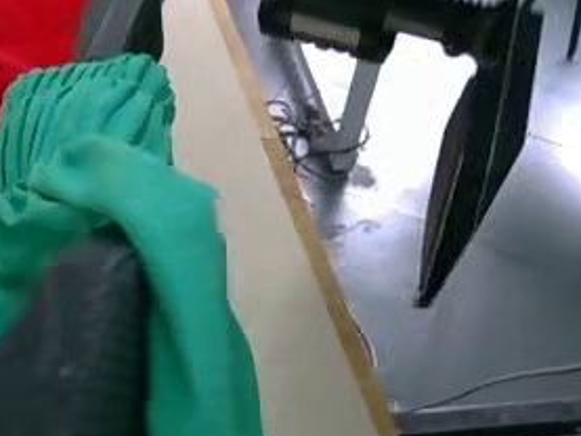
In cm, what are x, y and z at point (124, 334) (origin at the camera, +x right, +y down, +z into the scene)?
(-1.4, 1.0, 7.2)

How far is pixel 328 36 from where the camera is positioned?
0.20 meters

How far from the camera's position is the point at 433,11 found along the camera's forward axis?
0.19 meters

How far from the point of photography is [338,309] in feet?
1.03

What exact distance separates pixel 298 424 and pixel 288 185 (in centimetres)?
12.7

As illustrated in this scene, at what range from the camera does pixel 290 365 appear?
0.951 feet

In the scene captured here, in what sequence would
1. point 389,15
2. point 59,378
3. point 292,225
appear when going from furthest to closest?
point 292,225, point 389,15, point 59,378

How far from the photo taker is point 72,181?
97 mm

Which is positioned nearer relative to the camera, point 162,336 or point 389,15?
point 162,336

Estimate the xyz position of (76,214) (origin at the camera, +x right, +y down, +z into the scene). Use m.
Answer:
(-0.024, 0.000, 0.096)

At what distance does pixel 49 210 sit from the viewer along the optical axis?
0.328 feet

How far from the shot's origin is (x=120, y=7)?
0.585ft

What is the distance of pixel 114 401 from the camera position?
68mm

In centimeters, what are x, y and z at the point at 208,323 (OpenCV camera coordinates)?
(-0.8, 1.0, 8.0)

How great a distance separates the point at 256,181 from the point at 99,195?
27.8cm

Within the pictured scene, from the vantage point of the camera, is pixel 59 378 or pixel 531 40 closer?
pixel 59 378

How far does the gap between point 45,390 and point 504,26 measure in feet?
0.52

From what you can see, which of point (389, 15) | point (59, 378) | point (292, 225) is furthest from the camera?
point (292, 225)

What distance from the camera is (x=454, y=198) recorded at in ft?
0.66

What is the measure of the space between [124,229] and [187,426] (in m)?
0.02

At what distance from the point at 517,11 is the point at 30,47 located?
0.941ft

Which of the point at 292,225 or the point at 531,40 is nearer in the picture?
the point at 531,40
